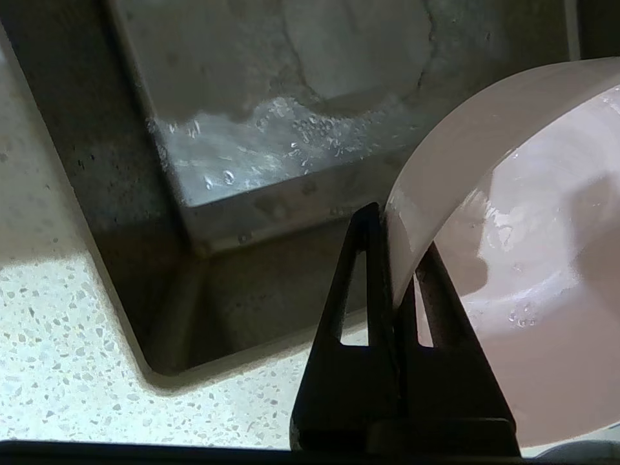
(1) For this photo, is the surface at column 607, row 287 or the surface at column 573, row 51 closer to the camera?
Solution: surface at column 607, row 287
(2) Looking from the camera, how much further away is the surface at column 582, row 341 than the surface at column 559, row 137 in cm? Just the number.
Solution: 2.2
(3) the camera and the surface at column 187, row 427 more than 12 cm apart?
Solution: Yes
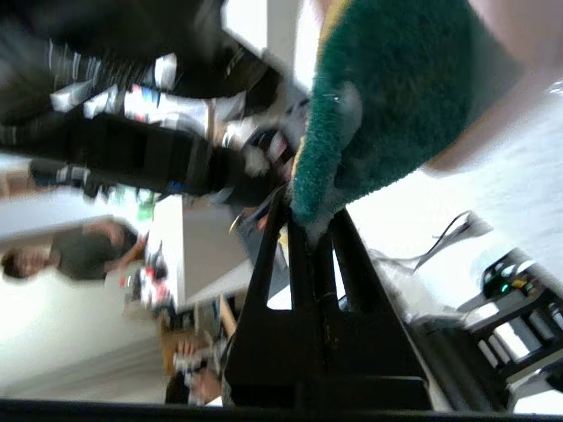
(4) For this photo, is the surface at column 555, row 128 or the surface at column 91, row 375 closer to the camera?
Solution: surface at column 555, row 128
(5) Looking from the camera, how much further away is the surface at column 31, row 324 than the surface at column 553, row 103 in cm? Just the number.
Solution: 318.7
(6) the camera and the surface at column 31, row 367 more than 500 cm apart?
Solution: No
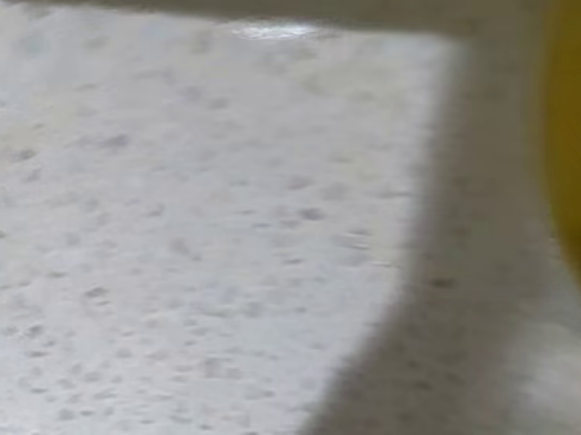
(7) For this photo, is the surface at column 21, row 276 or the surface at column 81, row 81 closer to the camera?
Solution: surface at column 81, row 81
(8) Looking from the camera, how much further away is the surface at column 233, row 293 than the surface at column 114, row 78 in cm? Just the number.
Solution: 3.0
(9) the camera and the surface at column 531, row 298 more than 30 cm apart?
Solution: No
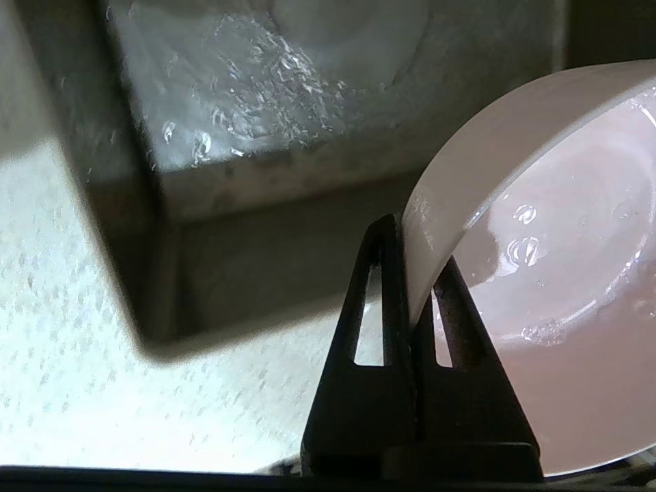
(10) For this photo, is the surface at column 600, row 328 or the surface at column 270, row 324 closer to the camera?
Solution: surface at column 600, row 328
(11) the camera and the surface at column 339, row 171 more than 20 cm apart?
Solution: Yes
